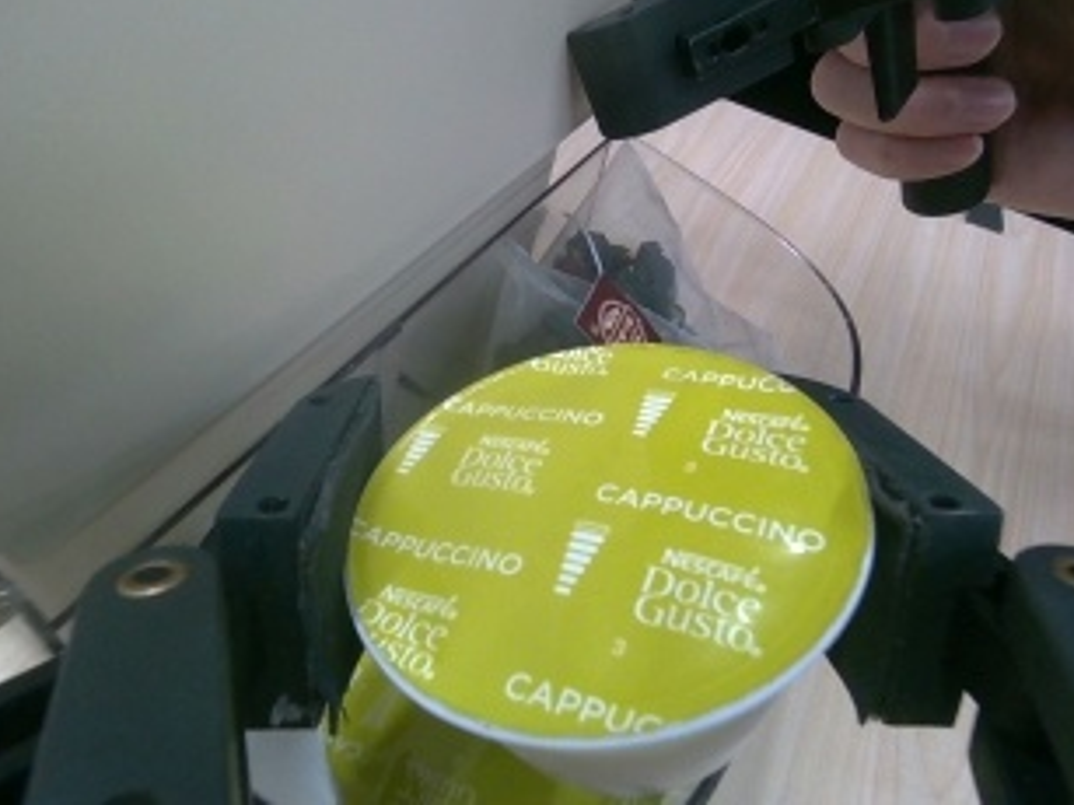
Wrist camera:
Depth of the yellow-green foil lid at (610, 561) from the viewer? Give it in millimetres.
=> 72
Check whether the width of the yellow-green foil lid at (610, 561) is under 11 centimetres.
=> yes
